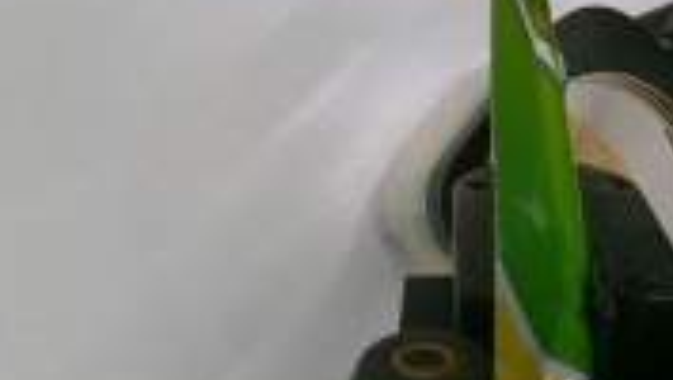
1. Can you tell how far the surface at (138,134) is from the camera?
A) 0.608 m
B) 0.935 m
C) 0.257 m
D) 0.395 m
C) 0.257 m
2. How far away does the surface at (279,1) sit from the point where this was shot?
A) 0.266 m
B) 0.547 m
A) 0.266 m
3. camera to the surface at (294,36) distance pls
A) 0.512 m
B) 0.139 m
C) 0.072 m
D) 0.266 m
D) 0.266 m
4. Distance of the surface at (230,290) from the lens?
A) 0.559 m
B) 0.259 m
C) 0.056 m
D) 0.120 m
B) 0.259 m
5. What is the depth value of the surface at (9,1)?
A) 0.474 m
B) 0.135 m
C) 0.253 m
C) 0.253 m
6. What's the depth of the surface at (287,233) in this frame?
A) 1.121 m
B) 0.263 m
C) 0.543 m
B) 0.263 m
